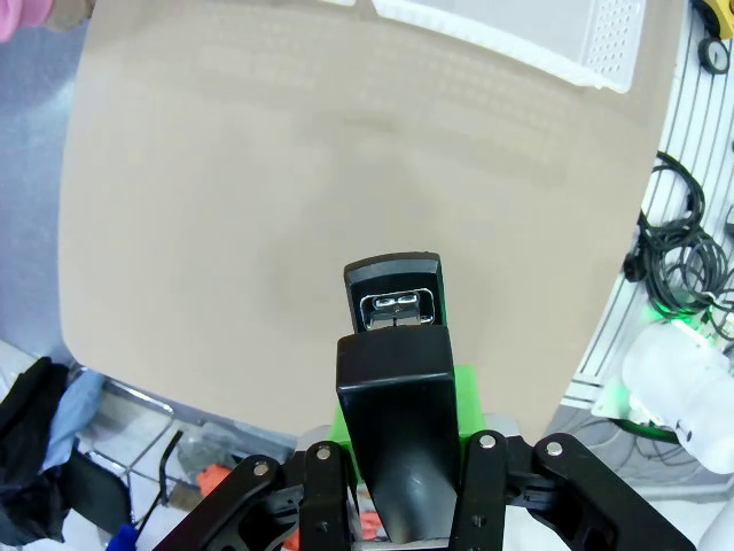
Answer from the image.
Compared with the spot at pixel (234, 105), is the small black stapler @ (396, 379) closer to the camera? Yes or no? Yes
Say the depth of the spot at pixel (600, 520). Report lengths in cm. 7.1 cm
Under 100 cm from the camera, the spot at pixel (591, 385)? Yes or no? Yes
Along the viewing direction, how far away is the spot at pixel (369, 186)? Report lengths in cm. 35.7 cm
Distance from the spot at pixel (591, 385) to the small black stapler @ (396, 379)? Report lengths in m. 0.616 m
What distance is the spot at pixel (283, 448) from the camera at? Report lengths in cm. 149.6 cm
